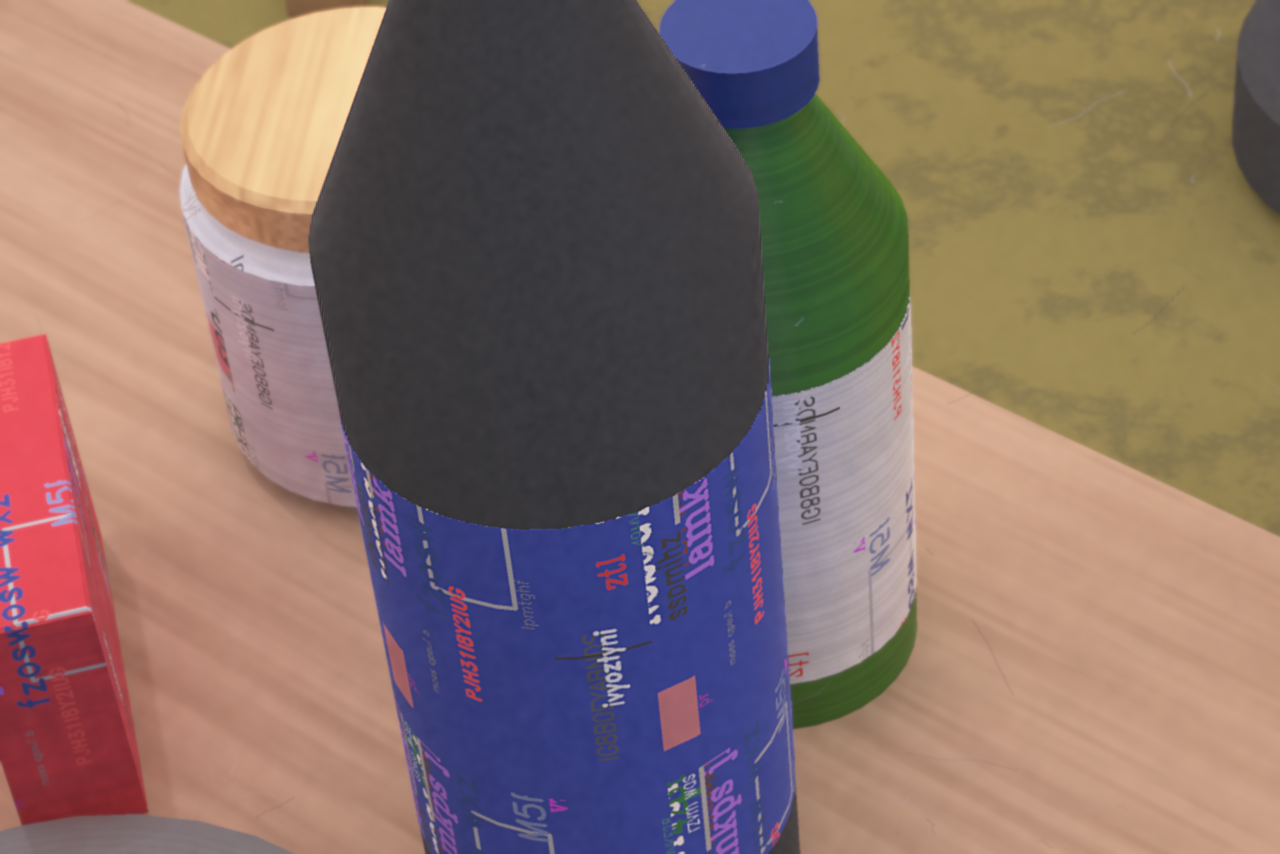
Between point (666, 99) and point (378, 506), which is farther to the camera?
point (378, 506)

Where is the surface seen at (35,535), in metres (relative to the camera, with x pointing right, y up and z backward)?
(-0.126, -0.023, -0.654)

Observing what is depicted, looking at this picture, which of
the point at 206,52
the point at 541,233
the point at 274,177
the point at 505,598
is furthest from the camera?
the point at 206,52

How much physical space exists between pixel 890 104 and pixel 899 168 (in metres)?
0.03

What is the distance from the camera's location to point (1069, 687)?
0.69 m

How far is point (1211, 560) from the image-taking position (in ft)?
2.34

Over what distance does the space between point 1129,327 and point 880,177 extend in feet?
0.55

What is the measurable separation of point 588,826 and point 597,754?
2.0 cm

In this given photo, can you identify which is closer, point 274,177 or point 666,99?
point 666,99

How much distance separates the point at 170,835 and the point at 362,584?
0.09 metres

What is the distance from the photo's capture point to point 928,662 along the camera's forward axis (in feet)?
2.29

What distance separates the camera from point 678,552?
0.54 meters

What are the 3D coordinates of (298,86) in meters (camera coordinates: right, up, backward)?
(-0.077, 0.077, -0.710)

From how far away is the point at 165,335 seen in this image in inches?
31.36

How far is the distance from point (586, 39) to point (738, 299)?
0.182 feet

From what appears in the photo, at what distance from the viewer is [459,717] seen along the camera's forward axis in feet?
1.86

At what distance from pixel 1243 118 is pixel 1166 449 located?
0.10 metres

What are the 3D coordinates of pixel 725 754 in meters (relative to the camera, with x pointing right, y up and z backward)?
(0.016, -0.060, -0.578)

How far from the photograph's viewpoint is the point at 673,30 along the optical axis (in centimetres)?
59.4

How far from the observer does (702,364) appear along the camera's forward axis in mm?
514

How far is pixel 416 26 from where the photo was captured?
486mm

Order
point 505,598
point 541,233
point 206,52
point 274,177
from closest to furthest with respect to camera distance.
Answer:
point 541,233 < point 505,598 < point 274,177 < point 206,52
